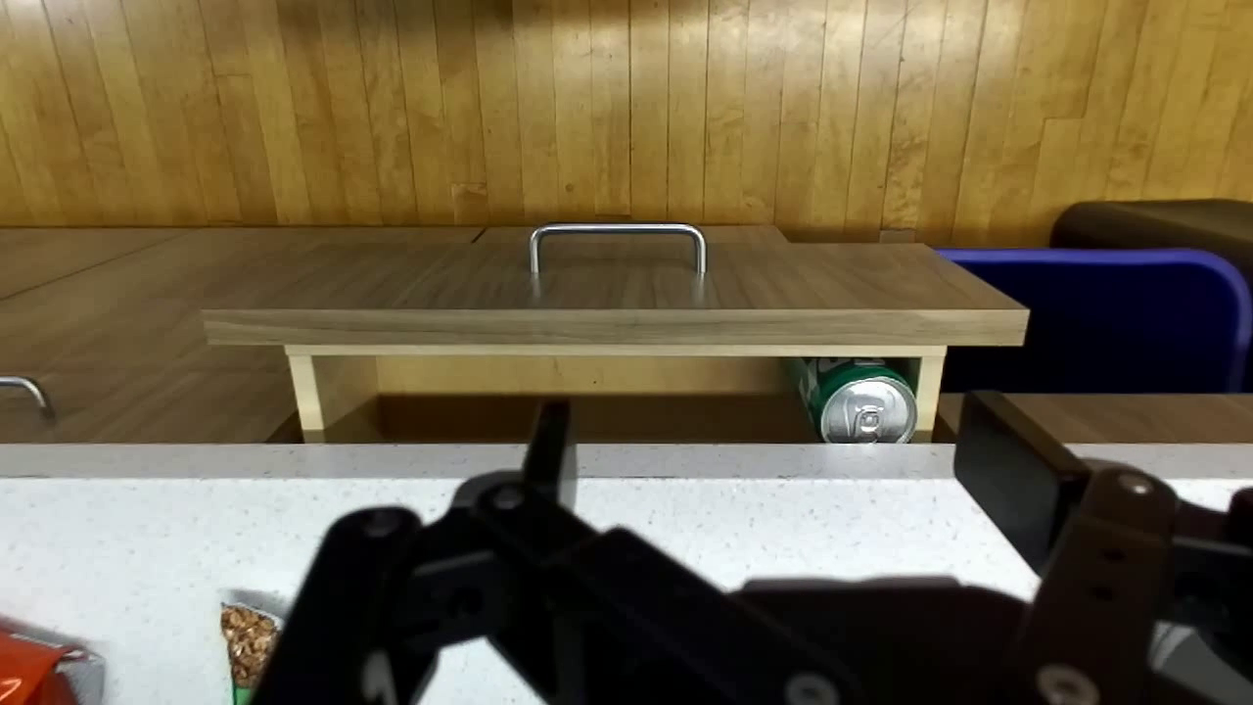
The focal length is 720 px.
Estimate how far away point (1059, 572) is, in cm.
9.1
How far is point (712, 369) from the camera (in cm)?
49.8
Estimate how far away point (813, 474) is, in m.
0.362
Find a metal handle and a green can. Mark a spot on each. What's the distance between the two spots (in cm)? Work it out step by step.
Metal handle: at (559, 228), depth ≈ 43.1 cm
Green can: at (858, 399), depth ≈ 39.7 cm
Difference across the image ≈ 19.7 cm
Depth difference = 43.1 − 39.7 = 3.4 cm
Distance = √(difference across the image² + depth difference²) = √(19.7² + 3.4²) = 20.0 cm
